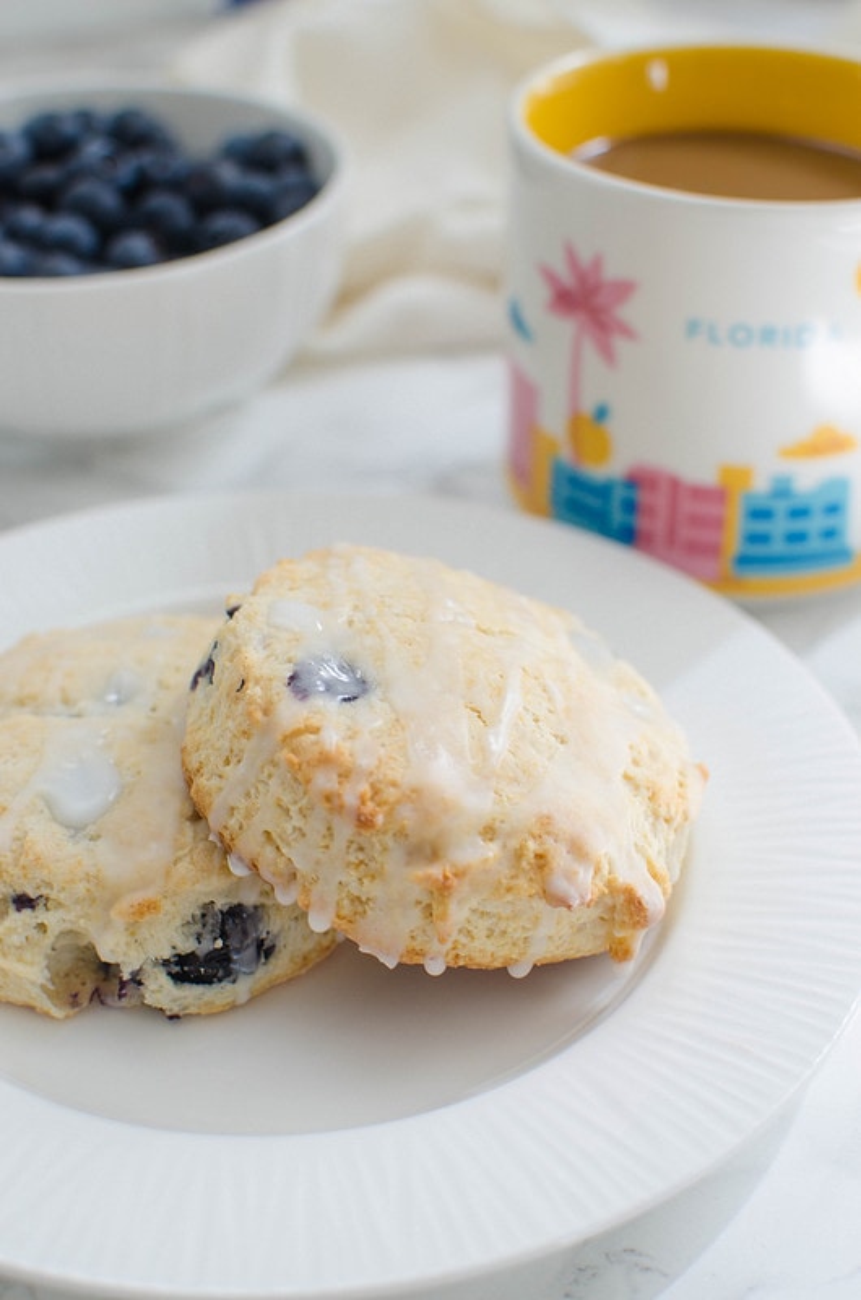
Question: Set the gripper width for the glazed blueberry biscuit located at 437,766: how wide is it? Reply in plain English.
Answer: Roughly 0.072 meters.

